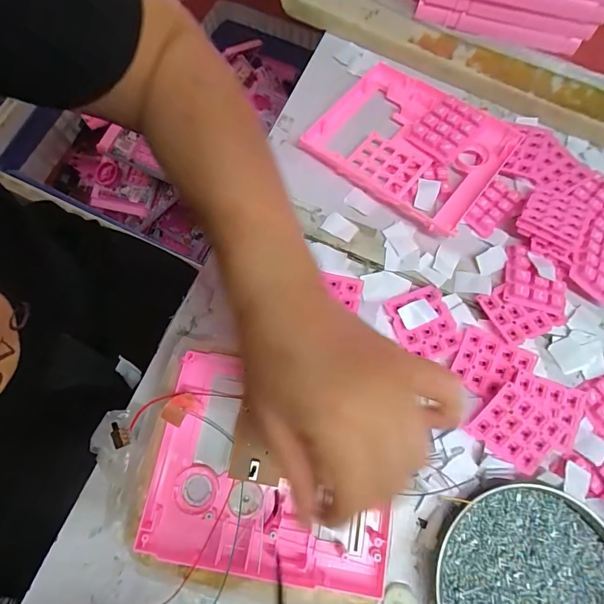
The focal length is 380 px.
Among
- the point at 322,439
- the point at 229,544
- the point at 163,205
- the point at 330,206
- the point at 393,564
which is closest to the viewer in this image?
the point at 322,439

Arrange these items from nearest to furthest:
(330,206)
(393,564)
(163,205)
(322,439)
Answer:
(322,439) → (393,564) → (330,206) → (163,205)

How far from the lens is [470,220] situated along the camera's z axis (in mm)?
347

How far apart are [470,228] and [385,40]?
21.9cm

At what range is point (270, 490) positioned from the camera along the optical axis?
27.0 centimetres

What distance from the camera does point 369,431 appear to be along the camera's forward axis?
15.2cm

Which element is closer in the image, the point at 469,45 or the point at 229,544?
the point at 229,544

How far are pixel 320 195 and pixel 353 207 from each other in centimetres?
3.3

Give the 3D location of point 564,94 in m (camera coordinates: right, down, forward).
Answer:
(0.251, -0.199, 0.368)

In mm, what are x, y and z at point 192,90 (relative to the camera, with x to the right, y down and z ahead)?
(-71, -138, 250)

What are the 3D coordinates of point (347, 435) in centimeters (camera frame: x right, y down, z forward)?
(1.8, 5.3, 15.3)

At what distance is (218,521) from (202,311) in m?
0.163

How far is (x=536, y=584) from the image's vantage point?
10.89 inches

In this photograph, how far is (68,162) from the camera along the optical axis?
2.730 ft

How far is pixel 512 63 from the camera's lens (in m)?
0.370

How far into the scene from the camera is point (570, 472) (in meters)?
0.293

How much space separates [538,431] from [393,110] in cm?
31.9

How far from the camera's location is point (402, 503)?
0.980 ft

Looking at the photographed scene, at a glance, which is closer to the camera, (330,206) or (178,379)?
(178,379)

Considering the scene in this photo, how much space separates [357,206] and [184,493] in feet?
0.892

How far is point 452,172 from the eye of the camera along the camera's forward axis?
357 millimetres

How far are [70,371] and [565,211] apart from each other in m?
0.463

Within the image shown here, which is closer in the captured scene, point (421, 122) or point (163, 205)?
point (421, 122)
